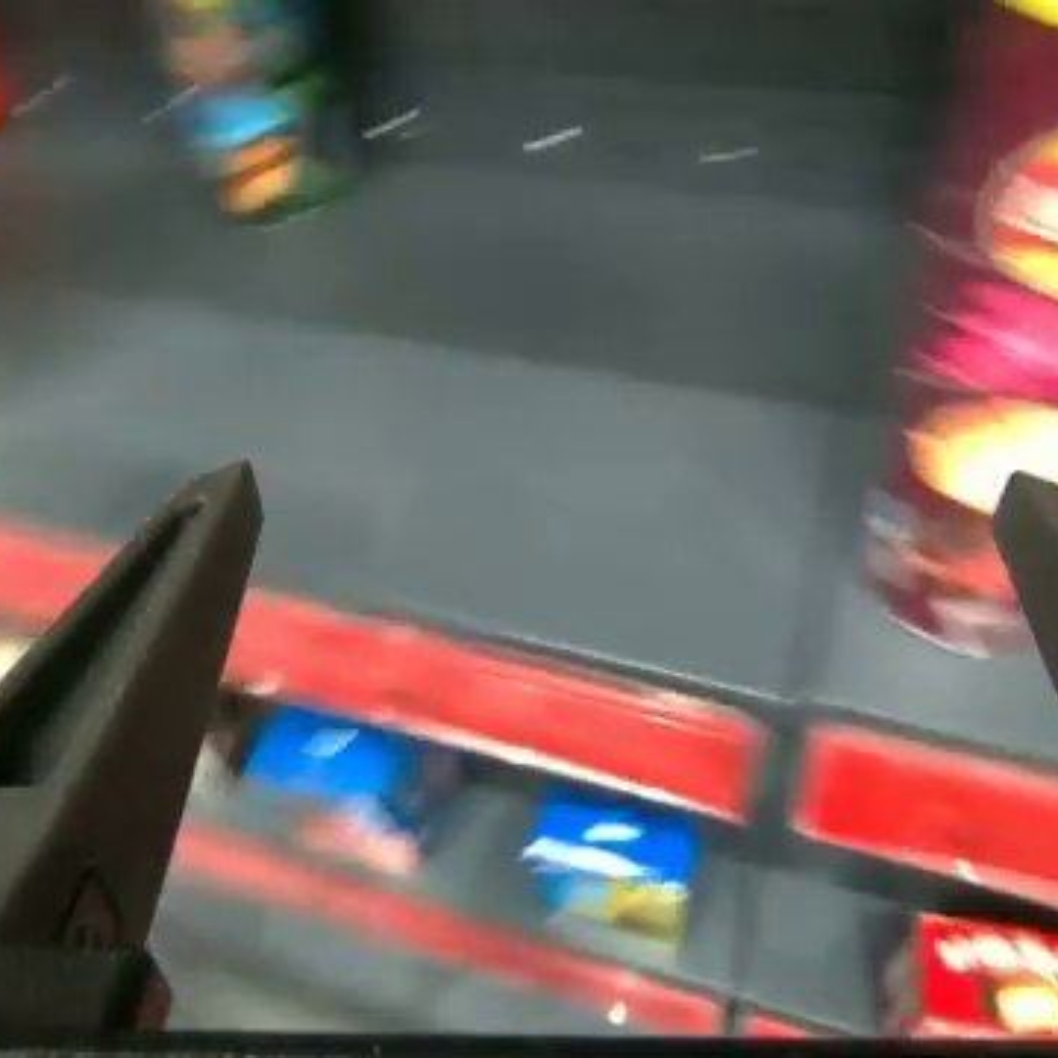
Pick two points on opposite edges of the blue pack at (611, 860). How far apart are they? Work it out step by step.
Real size ≈ 9.1 cm
Opposite edges: (530, 840), (693, 881)
Apparent size = sqrt((693 - 530)^2 + (881 - 840)^2) = 168 px
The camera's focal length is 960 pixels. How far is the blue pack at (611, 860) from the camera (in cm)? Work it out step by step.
Distance from the camera = focal length * real size / apparent size = 960 * 9.1 / 168 = 52.0 cm
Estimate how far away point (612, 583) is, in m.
0.357
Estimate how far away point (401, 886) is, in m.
0.646
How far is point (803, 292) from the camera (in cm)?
45.0
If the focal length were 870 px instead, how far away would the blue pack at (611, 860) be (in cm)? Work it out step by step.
Distance from the camera = focal length * real size / apparent size = 870 * 9.1 / 168 = 47.1 cm
